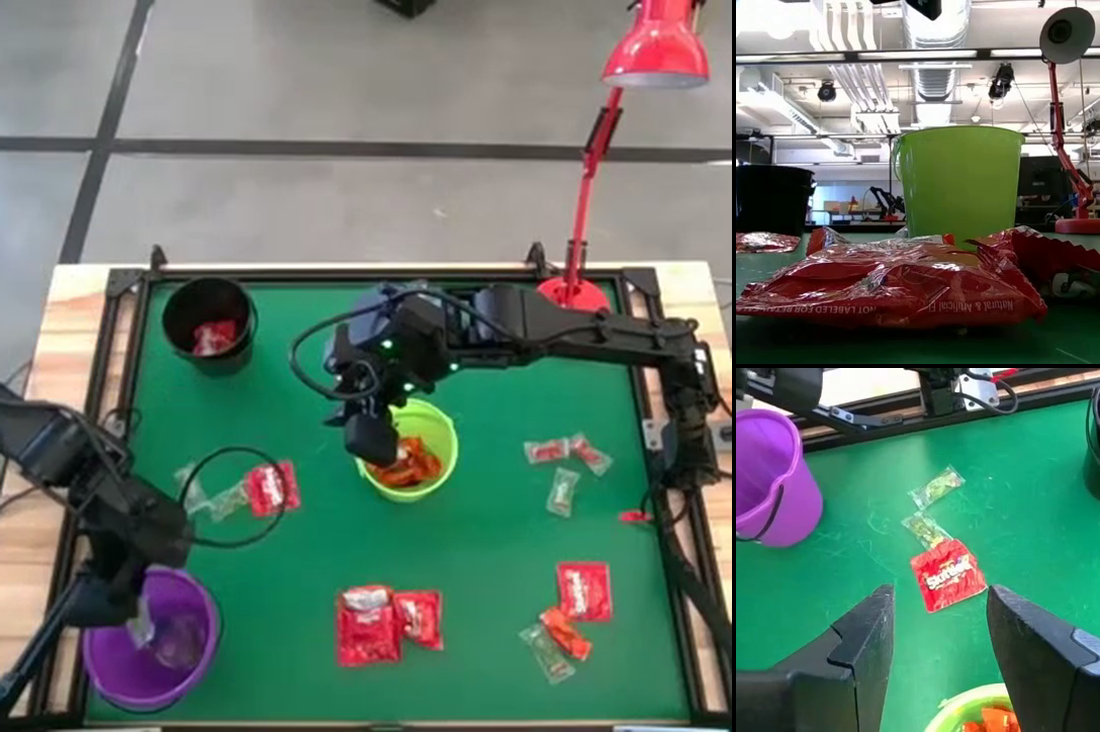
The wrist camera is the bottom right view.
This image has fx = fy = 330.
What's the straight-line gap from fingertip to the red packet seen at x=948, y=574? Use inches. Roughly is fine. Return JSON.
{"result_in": 12}
